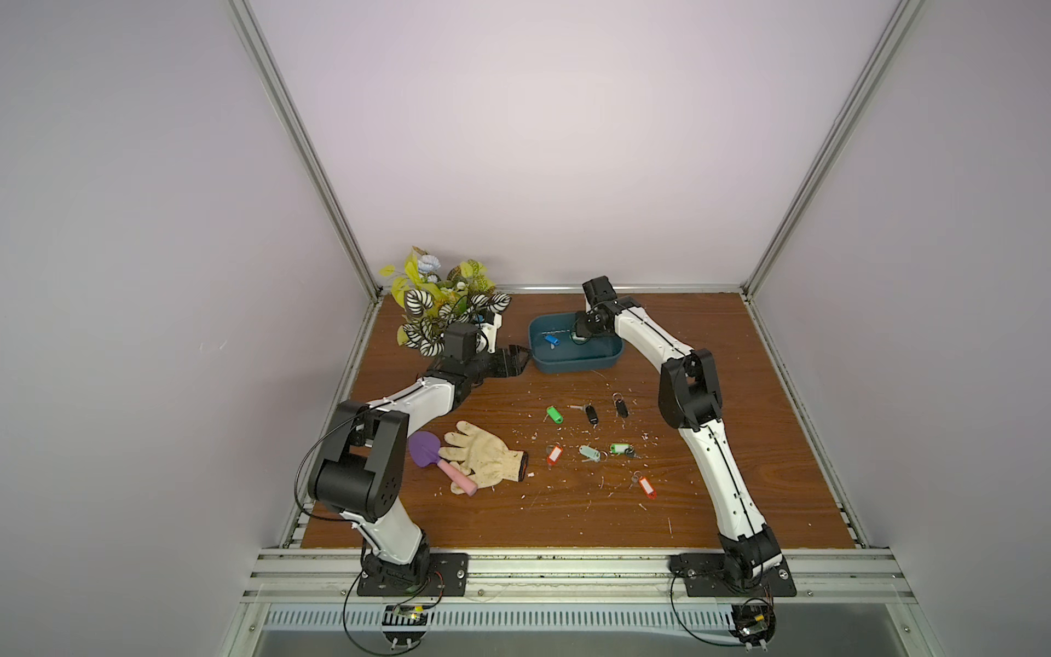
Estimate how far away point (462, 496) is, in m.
0.844
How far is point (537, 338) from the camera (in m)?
1.110
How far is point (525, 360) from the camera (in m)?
0.886
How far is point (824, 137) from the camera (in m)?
0.912
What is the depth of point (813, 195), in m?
0.980
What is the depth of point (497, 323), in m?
0.872
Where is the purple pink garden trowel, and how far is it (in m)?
(425, 445), 0.902 m
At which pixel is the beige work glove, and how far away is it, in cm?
(480, 456), 89.8 cm
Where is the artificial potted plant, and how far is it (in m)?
(432, 297), 0.867 m
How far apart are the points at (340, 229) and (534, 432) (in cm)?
74.4
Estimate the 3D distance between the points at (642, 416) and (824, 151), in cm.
74.3
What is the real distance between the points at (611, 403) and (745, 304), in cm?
57.7
